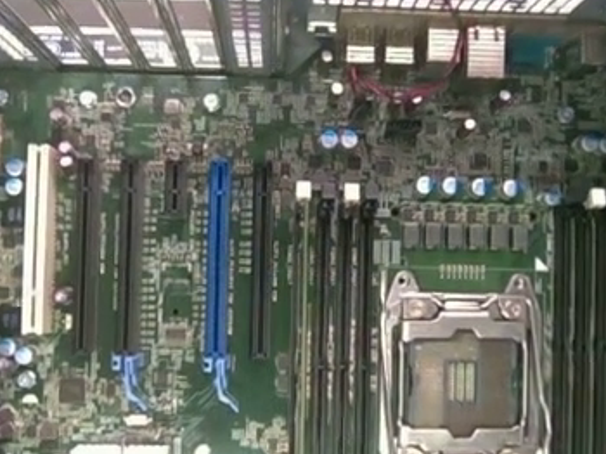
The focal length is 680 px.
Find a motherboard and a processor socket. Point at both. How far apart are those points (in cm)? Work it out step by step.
Motherboard: pixel (250, 286), depth ≈ 32.2 cm
Processor socket: pixel (464, 406), depth ≈ 32.1 cm
Difference across the image ≈ 11.6 cm
Depth difference = 32.2 - 32.1 = 0.1 cm
Straight-line distance = sqrt(difference across the image^2 + depth difference^2) = sqrt(11.6^2 + 0.1^2) = 11.6 cm
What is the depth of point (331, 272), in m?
0.323
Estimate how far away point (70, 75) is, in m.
0.323
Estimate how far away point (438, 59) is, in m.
0.300
